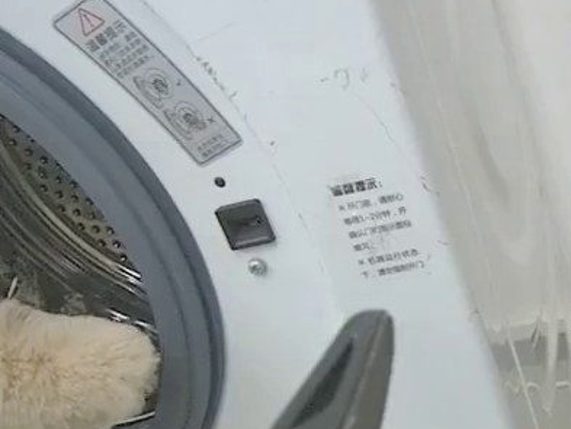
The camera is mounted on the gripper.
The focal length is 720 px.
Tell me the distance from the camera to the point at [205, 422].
Approximately 0.420 m
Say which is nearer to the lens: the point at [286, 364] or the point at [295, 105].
The point at [295, 105]
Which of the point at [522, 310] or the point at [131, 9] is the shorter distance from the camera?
The point at [131, 9]
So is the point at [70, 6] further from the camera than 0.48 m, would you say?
No
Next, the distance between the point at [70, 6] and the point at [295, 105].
Approximately 0.103 m
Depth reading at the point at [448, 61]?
Approximately 0.387 m
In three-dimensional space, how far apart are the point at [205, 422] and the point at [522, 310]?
Approximately 0.198 m
